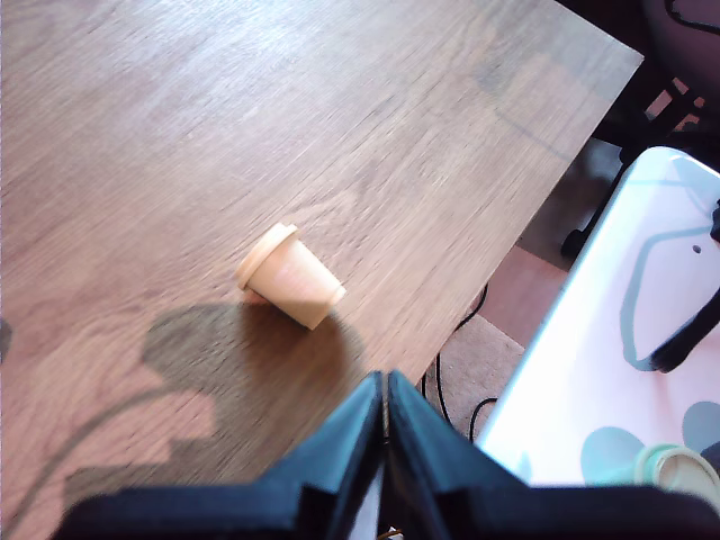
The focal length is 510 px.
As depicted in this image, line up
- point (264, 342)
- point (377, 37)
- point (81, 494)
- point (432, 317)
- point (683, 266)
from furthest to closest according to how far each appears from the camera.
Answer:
point (377, 37), point (683, 266), point (432, 317), point (264, 342), point (81, 494)

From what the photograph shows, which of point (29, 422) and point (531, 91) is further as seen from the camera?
point (531, 91)

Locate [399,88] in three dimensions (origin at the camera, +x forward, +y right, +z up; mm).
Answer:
(329, 26, 118)

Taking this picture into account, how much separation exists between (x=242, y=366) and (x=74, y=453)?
0.070 metres

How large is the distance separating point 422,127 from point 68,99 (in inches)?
7.79

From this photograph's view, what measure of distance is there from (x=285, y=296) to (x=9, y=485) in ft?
0.402

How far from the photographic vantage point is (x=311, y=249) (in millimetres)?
260

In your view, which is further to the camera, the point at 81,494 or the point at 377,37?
the point at 377,37

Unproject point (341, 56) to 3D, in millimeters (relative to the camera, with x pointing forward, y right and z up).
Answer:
(331, -11, 139)

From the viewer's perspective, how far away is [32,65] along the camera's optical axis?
276 millimetres

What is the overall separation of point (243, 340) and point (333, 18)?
0.236 m

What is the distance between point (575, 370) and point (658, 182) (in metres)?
0.161

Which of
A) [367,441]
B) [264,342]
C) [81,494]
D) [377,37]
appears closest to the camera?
[367,441]

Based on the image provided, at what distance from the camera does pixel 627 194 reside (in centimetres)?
33.0

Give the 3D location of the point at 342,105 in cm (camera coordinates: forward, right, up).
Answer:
(31.2, -1.0, 10.1)

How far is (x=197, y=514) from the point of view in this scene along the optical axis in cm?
5.5

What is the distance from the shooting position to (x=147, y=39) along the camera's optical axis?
303 millimetres

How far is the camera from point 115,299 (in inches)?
8.94

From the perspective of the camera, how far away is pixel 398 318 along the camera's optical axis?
25.2 cm

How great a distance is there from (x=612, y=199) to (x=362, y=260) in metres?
0.183

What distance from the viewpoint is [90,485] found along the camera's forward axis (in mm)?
193

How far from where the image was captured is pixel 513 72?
36.1 cm
